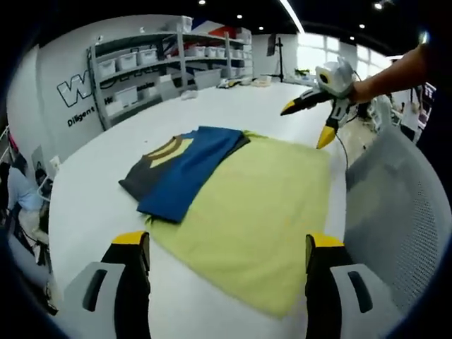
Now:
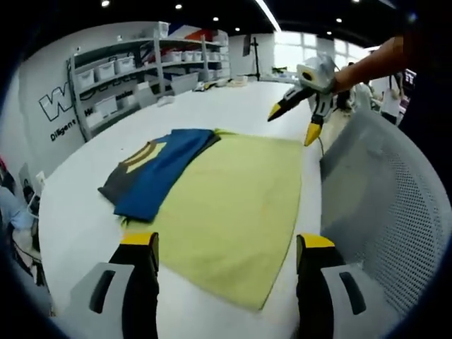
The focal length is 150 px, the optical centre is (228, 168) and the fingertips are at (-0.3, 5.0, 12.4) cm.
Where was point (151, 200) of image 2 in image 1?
[179, 200]
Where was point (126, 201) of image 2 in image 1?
[150, 198]
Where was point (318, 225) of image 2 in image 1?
[341, 238]
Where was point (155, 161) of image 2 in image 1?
[182, 158]
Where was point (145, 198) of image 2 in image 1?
[173, 197]
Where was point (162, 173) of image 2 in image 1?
[190, 172]
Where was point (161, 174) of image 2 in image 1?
[189, 173]
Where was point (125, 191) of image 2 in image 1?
[149, 186]
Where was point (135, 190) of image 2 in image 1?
[161, 187]
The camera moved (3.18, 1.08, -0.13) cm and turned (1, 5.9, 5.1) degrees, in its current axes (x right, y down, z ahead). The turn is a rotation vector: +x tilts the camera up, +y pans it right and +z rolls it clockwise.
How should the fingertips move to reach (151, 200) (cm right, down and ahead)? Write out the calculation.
In image 1: (179, 200)
Lens distortion: too large to triangulate
Depth by eye ≈ 23.6 cm
Right of the camera ≈ -13.6 cm
Down from the camera ≈ 5.5 cm
From the fingertips = (right, down, depth) - fingertips = (-13.6, 5.5, 23.6) - (-0.3, 5.0, 12.4) = (-13.3, 0.5, 11.2) cm
Between the fingers? no
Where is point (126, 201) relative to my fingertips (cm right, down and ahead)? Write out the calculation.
In image 1: (150, 198)
Lens distortion: too large to triangulate
Depth by eye ≈ 22.3 cm
Right of the camera ≈ -18.8 cm
Down from the camera ≈ 6.0 cm
From the fingertips = (right, down, depth) - fingertips = (-18.8, 6.0, 22.3) - (-0.3, 5.0, 12.4) = (-18.5, 1.0, 9.9) cm
Between the fingers? no
